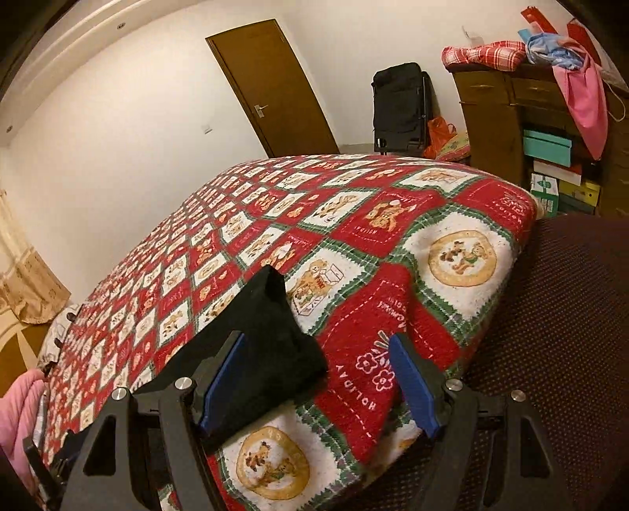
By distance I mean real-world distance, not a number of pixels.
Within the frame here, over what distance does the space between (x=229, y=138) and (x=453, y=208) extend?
2.507 m

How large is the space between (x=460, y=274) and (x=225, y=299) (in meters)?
0.258

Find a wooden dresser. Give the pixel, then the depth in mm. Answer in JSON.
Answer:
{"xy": [495, 117], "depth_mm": 739}

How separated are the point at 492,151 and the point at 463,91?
34.5cm

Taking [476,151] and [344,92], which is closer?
[476,151]

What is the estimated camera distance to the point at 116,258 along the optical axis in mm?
1791

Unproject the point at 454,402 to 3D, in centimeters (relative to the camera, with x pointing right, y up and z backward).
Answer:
(4.5, -4.3, -6.0)

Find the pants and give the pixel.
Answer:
(271, 337)

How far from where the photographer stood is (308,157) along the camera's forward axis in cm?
83.0

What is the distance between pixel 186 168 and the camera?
1.956 metres

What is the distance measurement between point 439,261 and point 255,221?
0.434m

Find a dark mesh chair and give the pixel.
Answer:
[550,333]

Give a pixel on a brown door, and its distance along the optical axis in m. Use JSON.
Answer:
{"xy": [274, 86], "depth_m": 2.046}

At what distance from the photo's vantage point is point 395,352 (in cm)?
10.2

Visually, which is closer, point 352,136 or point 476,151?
point 476,151

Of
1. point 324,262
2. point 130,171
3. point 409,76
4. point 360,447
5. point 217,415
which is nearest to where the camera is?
point 217,415

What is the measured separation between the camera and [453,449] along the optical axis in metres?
0.043

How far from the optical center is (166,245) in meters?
0.783

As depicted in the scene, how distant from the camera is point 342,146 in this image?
2.776 m

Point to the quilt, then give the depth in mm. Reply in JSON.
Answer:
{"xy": [354, 243], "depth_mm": 211}

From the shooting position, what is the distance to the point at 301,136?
2.460 meters

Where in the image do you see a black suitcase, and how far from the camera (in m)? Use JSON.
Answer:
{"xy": [398, 106], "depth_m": 1.560}

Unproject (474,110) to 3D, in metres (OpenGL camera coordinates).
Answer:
(0.792, 0.803, -0.812)
